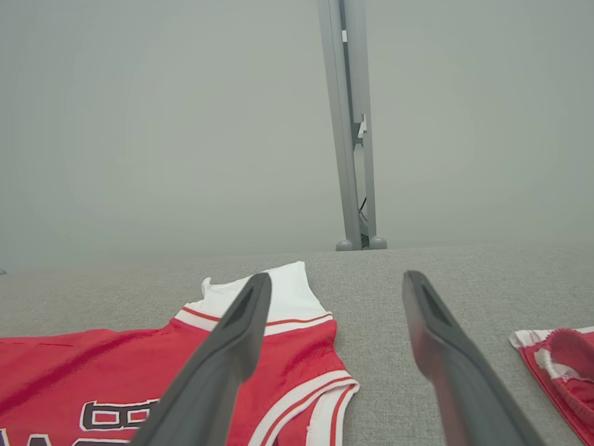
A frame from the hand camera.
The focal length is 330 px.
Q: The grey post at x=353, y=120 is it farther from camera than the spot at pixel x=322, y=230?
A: No.
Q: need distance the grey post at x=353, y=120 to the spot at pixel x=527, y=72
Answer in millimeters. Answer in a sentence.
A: The vector from the grey post at x=353, y=120 to the spot at pixel x=527, y=72 has a length of 308mm.
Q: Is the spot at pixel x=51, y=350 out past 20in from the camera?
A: No.
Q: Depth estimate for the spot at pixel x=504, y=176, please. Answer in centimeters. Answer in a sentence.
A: The spot at pixel x=504, y=176 sits 60.7cm from the camera.
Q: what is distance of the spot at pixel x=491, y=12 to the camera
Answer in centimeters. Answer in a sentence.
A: Looking through the camera, the spot at pixel x=491, y=12 is about 51.5cm away.
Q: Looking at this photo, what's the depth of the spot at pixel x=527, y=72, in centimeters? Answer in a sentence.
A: The camera is separated from the spot at pixel x=527, y=72 by 53.2cm.
